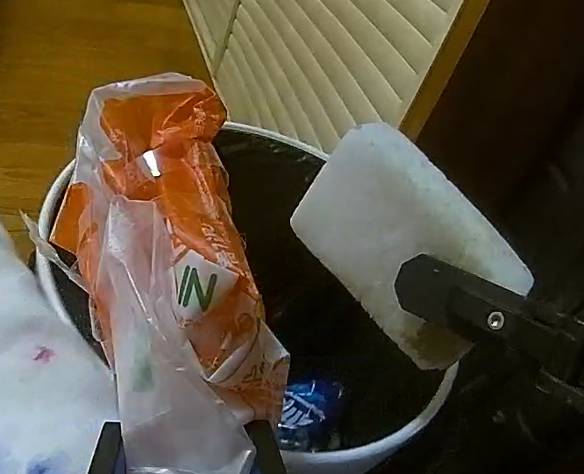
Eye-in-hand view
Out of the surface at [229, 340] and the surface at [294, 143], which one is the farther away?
The surface at [294, 143]

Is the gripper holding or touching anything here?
Yes, the crumpled plastic bag

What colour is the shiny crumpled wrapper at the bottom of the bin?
Blue

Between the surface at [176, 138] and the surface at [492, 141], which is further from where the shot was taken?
The surface at [492, 141]

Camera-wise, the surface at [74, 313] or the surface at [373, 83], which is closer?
The surface at [74, 313]

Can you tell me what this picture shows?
A dark round bin with a pale rim stands on a wooden floor, with a crumpled orange and clear plastic bag and a white block above it and black gripper parts at the edges.

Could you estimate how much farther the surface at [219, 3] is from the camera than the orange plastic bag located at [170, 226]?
Roughly 1.233m

